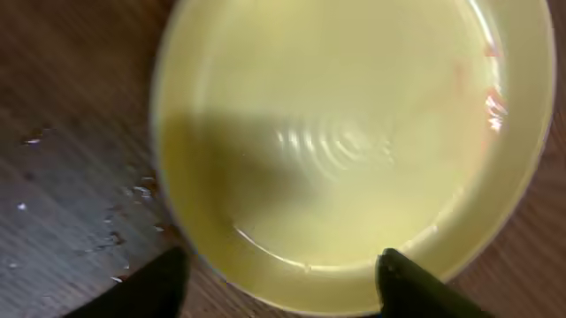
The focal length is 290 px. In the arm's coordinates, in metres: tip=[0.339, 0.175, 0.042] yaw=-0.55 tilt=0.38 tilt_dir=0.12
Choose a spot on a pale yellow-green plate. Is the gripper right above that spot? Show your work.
Pale yellow-green plate: at (303, 58)
Spot straight below the gripper: (254, 211)
Error right in the image ≈ 0.022 m
Error up in the image ≈ 0.070 m
Image right, in the arm's axes = (cos(yaw), sin(yaw)) = (cos(-0.55), sin(-0.55)) = (0.853, -0.523)
Image up, in the arm's axes = (-sin(yaw), cos(yaw)) = (0.523, 0.853)
Move = error right * image right + error up * image up = 0.022 * (0.853, -0.523) + 0.070 * (0.523, 0.853) = (0.055, 0.048) m
Goal = tip + move = (0.339, 0.175) + (0.055, 0.048) = (0.394, 0.223) m
Length of the move = sqrt(0.055^2 + 0.048^2) = 0.073 m
Lined up (within 0.02 m)? 0.073 >= 0.02, so no
